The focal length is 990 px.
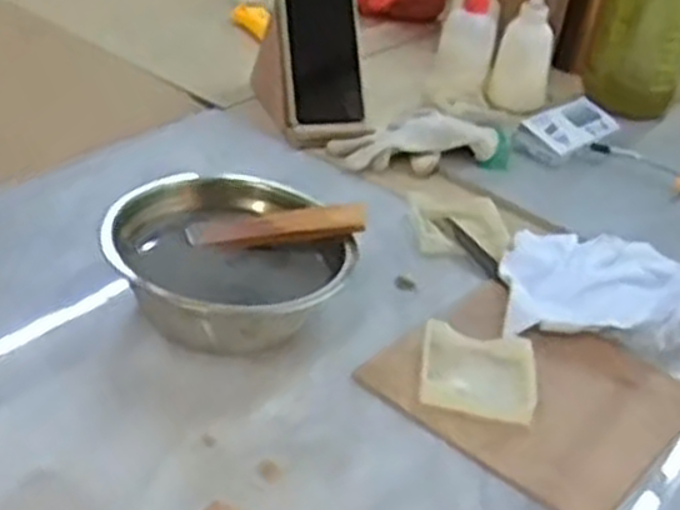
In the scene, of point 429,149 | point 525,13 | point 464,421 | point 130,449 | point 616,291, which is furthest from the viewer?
point 525,13

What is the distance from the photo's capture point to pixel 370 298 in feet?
2.506

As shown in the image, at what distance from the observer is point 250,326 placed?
65.3 cm

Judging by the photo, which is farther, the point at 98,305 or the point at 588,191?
the point at 588,191

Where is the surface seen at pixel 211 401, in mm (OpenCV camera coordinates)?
(-82, 94, 640)

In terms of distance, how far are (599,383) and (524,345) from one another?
60 millimetres

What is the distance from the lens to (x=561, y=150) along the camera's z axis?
1.019 metres

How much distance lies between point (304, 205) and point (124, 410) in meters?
0.215

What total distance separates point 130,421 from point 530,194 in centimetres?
52.3

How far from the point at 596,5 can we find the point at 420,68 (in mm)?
235

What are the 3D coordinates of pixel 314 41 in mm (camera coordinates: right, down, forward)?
(-25, -212, 977)

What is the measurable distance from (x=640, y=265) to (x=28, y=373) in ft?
1.650

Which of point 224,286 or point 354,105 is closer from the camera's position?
point 224,286

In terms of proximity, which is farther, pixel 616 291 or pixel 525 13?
pixel 525 13

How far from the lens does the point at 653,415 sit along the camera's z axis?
0.695 meters

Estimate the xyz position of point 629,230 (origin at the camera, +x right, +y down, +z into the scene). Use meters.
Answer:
(0.281, -0.024, 0.978)

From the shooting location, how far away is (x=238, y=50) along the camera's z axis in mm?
1253

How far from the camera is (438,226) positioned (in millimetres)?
859

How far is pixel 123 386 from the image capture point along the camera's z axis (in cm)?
63.8

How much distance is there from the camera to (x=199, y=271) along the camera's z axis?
2.264ft

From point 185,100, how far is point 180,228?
1.142 ft

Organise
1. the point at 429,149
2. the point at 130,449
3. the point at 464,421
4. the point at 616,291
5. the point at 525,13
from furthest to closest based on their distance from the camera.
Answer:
the point at 525,13 > the point at 429,149 > the point at 616,291 > the point at 464,421 > the point at 130,449

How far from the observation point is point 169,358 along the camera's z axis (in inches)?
26.34
